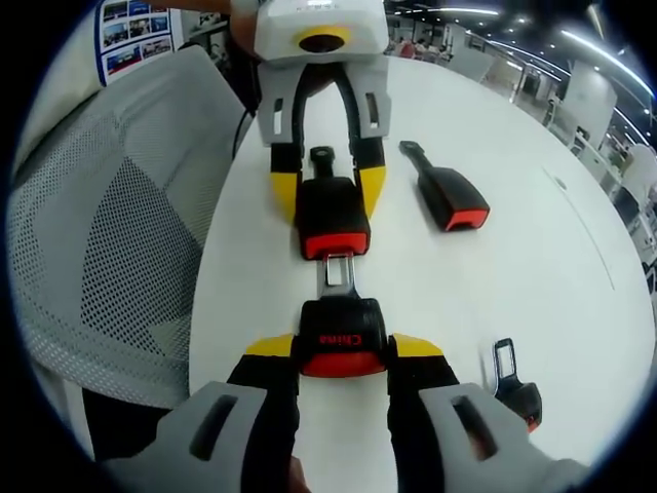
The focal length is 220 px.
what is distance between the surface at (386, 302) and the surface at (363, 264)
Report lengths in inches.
1.4
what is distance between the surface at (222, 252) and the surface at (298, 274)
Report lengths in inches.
2.8
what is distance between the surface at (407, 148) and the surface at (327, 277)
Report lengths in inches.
8.1
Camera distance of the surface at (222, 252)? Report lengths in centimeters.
17.0
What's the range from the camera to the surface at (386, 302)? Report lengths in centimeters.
14.8
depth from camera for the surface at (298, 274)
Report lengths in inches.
6.3
